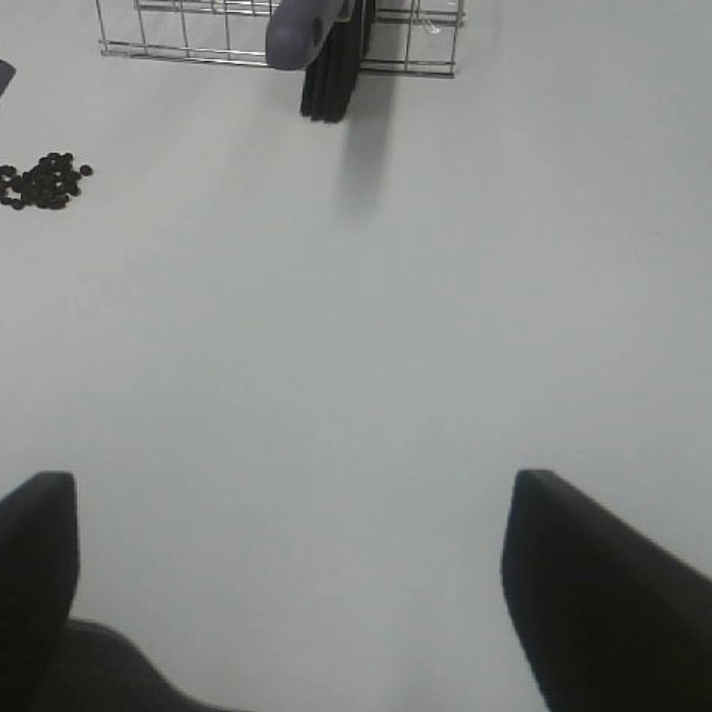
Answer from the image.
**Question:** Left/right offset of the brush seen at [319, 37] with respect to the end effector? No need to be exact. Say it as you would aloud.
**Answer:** Right by two centimetres

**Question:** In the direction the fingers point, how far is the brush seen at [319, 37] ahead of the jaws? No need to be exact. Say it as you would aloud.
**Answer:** Thirty-four centimetres

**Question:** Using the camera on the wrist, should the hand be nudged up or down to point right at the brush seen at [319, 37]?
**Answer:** Up

